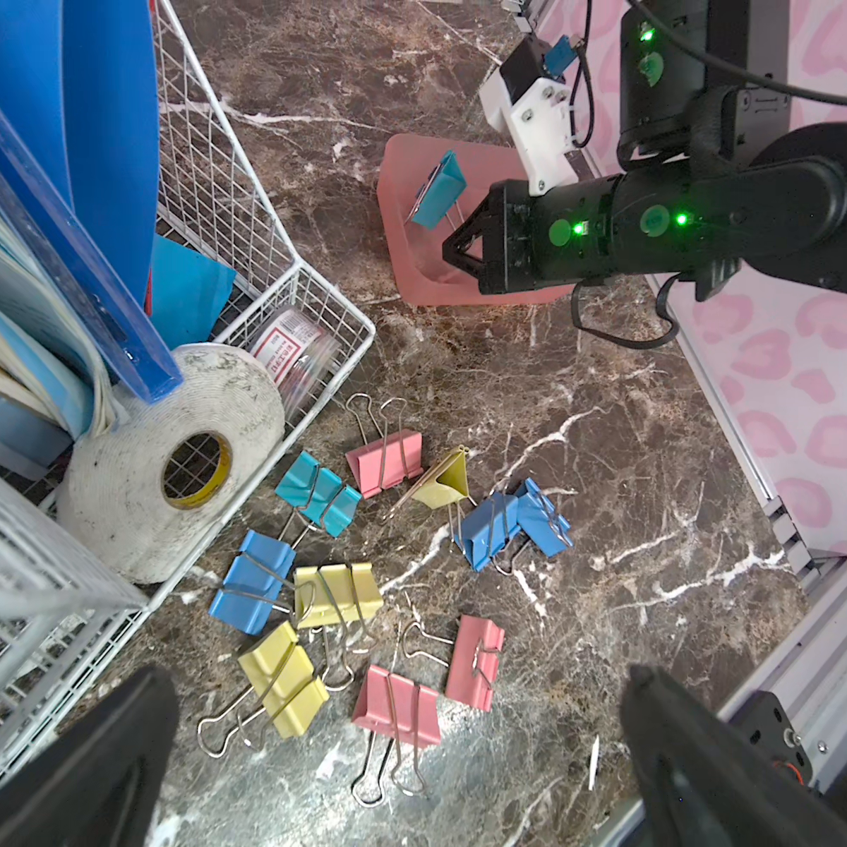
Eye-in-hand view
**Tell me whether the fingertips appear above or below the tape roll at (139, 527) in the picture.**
In the picture, the fingertips are below the tape roll at (139, 527).

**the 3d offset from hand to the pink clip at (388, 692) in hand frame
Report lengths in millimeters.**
The arm brings its fingertips to the pink clip at (388, 692) by translating the gripper 6 mm left, 188 mm down and 131 mm forward.

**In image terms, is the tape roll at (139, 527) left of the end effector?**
Yes

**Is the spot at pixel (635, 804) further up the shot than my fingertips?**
No.

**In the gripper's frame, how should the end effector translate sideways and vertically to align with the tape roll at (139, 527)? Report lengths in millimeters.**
The in-plane displacement from the gripper axis to the tape roll at (139, 527) amounts to 122 mm left and 54 mm down.

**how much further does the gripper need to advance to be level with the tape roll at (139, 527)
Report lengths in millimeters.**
Only counting the approach direction, the tape roll at (139, 527) is forward of the fingertip plane by 116 mm.

